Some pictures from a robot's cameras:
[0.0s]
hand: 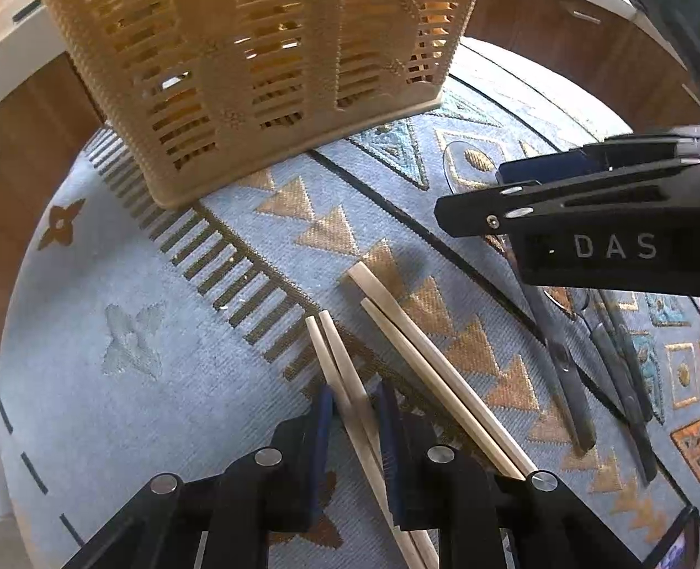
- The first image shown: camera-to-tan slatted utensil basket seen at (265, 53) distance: 10.8 cm
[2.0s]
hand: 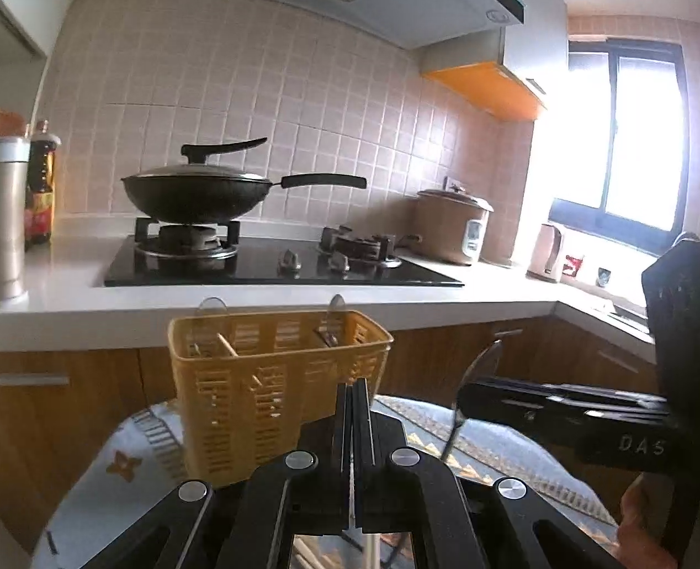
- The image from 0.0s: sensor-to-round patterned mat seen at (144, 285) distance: 13.9 cm
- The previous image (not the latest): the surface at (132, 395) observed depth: 12.0 cm
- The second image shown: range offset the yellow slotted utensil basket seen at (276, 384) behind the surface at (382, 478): 17.3 cm
